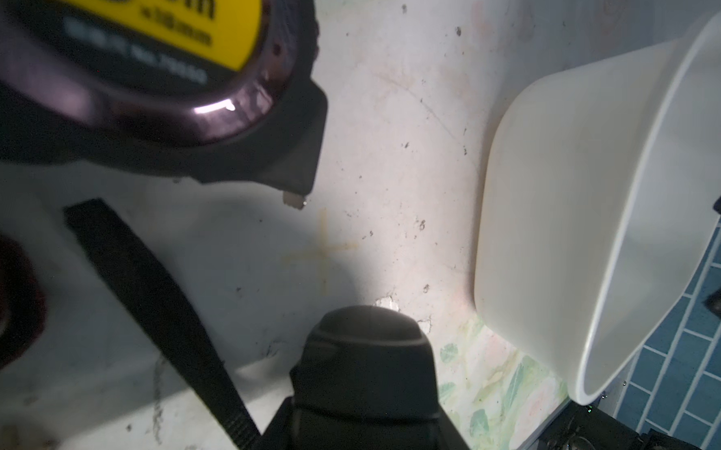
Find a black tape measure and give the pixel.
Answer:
(274,138)

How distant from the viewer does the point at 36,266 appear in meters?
0.065

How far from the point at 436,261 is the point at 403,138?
6.4cm

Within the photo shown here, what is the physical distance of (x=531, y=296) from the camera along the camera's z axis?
127 millimetres

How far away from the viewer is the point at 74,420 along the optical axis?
75 millimetres

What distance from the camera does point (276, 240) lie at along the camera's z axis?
96 mm

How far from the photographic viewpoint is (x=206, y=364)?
0.297 ft

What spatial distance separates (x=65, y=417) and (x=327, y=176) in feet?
0.336

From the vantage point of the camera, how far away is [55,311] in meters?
0.068

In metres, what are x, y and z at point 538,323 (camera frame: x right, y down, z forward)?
(0.084, 0.044, 0.127)

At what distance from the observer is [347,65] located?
3.80 inches

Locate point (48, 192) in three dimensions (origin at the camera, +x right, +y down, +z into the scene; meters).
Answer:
(-0.073, -0.007, 0.064)

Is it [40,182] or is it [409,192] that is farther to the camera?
[409,192]

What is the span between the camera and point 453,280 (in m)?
0.158

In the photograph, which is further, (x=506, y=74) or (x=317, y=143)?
(x=506, y=74)

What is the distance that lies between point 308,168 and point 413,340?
55 millimetres

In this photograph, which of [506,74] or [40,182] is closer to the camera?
[40,182]

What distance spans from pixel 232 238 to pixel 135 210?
2.5 cm
